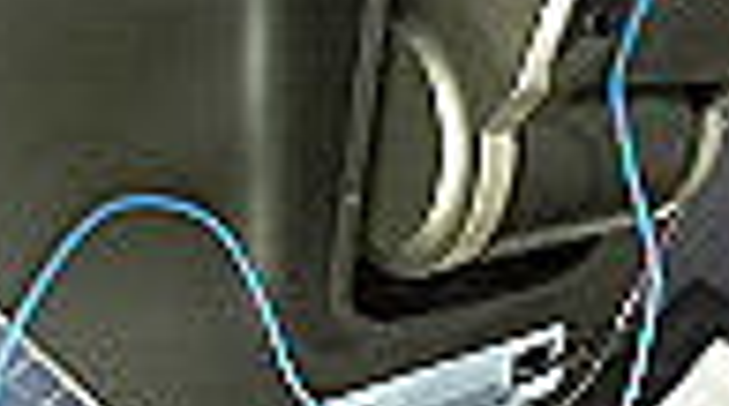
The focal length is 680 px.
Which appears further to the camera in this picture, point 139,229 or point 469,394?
point 469,394

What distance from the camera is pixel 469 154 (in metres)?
0.27

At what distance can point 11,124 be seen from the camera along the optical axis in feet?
0.83

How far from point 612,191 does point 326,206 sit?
0.14 metres

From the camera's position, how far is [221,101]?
0.960 ft

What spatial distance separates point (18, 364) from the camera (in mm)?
635

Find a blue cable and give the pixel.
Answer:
(146,206)

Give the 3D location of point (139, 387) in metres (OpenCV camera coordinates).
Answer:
(-0.102, 0.083, 0.306)

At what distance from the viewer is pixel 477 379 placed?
43.7 cm

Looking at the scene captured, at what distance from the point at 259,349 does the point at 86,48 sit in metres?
0.16

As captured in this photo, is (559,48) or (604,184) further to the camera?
(604,184)

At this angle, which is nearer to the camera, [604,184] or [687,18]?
[687,18]

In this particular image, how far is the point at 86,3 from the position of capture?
0.26m

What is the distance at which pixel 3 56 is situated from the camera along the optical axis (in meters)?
0.25

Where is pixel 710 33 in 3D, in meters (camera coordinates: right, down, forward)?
(0.135, -0.066, 0.259)

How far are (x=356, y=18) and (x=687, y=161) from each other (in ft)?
0.61

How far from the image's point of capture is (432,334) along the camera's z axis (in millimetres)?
409

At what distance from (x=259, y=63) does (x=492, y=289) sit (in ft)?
0.64
